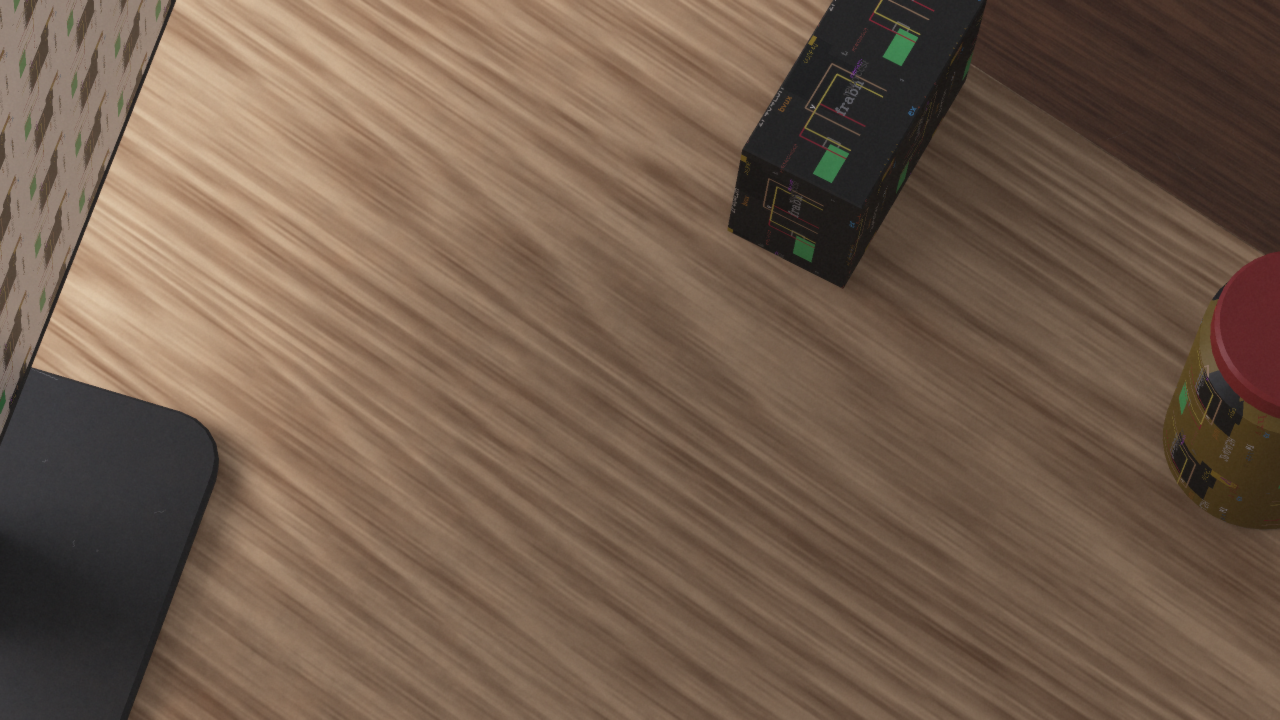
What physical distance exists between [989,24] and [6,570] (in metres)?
1.17

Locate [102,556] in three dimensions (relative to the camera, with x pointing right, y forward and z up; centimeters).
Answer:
(-24.3, 221.1, -8.9)

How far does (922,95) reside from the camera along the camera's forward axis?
89.18 inches

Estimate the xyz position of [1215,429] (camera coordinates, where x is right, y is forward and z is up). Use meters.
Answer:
(0.259, 2.202, -0.031)

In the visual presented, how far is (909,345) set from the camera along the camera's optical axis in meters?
2.30

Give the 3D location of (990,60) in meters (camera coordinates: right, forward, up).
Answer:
(0.229, 3.197, 0.196)

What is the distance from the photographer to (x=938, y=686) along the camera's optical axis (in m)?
2.22

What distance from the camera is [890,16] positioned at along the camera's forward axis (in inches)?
89.87

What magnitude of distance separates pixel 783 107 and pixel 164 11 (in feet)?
0.94

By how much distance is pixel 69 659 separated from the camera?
2187 millimetres

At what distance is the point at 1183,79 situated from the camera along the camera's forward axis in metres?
3.20

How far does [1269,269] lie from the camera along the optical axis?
2.19m

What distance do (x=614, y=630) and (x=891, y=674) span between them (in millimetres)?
128

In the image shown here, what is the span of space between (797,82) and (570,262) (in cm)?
14.1

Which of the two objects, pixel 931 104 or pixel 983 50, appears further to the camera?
pixel 983 50

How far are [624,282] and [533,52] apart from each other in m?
0.13

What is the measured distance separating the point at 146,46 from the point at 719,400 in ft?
1.03

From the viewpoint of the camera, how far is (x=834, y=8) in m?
2.28

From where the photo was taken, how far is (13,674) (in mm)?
2182

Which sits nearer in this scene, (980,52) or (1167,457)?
(1167,457)
